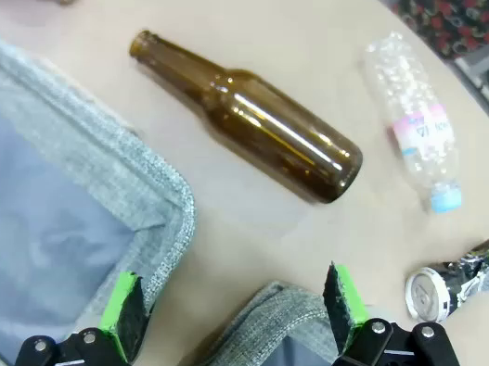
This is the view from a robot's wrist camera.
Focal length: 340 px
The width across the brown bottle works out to 1.9 inches.
